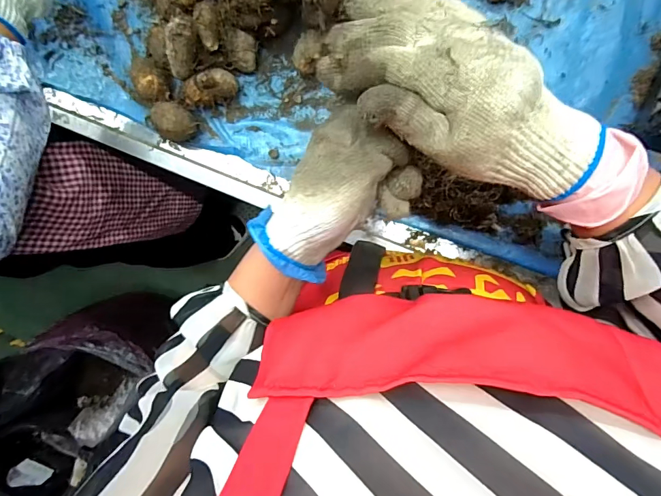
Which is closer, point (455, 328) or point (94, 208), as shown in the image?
point (455, 328)

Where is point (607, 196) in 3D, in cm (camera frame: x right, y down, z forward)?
(15.9, -2.9, 23.6)

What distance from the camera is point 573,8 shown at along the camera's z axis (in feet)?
1.484

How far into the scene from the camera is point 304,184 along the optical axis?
0.278 m

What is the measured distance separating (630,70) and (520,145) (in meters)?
0.335

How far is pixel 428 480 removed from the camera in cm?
16.9

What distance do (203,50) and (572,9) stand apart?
1.372 ft

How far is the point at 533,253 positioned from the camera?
464mm

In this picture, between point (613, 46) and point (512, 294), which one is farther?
point (613, 46)

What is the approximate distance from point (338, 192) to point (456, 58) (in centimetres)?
10.2

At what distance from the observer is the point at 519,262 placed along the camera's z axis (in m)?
0.468

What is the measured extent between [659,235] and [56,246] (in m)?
0.647

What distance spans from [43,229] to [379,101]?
0.497m

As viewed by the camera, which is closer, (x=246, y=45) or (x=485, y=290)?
(x=485, y=290)

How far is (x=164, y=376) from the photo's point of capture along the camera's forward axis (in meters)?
0.318

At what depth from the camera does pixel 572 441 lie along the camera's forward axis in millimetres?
171

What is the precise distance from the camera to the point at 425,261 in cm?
36.6

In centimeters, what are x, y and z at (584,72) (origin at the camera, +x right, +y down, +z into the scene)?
(28.1, -19.5, 45.5)

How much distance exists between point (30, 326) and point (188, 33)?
1.621 metres

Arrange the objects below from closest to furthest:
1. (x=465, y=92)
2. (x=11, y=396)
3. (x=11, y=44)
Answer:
(x=465, y=92), (x=11, y=44), (x=11, y=396)

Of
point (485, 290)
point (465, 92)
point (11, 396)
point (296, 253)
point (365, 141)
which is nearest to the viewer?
point (465, 92)

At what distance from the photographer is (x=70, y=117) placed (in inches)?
20.28

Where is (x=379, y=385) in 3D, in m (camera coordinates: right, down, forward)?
(0.024, 0.068, 0.198)
